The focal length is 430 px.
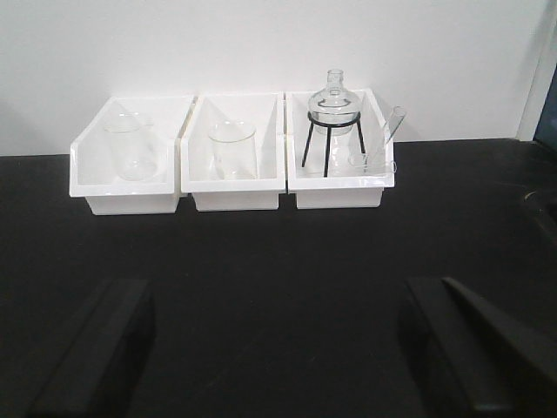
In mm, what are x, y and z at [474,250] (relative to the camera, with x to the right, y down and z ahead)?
(262, 75, 577)

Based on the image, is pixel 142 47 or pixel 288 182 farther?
pixel 142 47

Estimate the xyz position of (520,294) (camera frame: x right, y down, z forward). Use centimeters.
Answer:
(28.5, 11.9, 51.2)

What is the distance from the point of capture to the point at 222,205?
65.9 centimetres

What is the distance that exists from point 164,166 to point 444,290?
0.71 meters

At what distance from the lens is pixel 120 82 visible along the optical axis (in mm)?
766

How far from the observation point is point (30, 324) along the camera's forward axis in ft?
1.66

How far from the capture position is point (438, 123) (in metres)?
0.81

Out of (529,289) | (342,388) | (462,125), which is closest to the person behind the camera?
(342,388)

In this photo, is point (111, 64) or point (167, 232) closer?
point (167, 232)

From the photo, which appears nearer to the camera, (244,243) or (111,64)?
(244,243)

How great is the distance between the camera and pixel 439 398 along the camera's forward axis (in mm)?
85

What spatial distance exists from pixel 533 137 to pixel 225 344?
0.69 m

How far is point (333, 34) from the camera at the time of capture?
719 mm

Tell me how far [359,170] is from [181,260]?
313mm

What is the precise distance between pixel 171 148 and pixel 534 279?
50.9 cm

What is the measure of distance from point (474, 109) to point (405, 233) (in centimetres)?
33.8

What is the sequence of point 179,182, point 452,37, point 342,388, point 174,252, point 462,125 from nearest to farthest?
point 342,388 < point 174,252 < point 179,182 < point 452,37 < point 462,125

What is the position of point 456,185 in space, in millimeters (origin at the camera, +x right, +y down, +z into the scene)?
(290, -15, 704)

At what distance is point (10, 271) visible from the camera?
580mm

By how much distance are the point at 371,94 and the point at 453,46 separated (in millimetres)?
156

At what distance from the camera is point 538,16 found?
0.70 metres

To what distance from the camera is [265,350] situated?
1.515 ft
